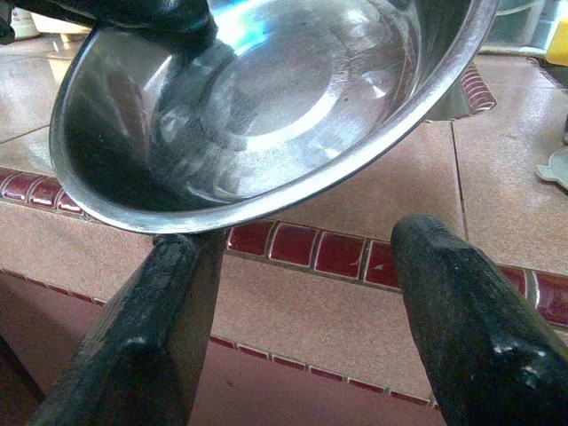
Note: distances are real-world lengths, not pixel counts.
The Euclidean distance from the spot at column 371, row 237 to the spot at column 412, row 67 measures 6.6 centimeters.
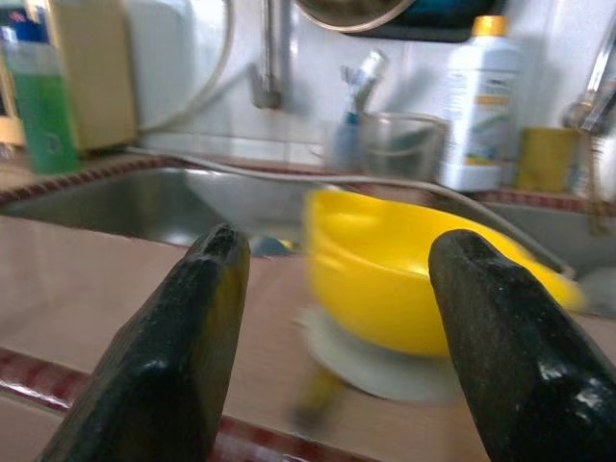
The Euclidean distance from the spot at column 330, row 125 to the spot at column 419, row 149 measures 15.1 centimeters.
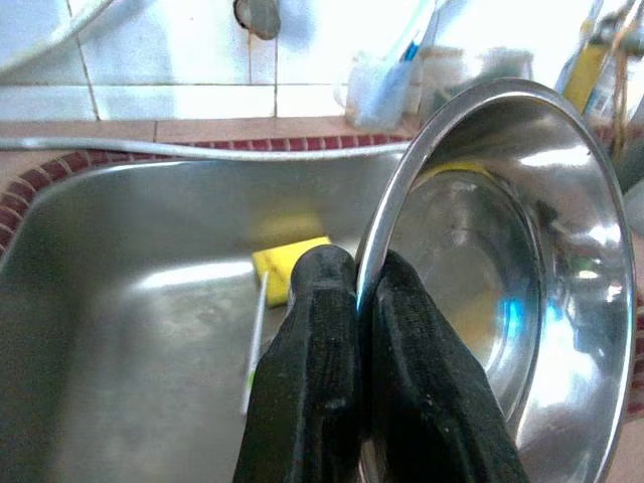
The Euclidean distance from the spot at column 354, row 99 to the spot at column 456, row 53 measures 11.3 centimeters.
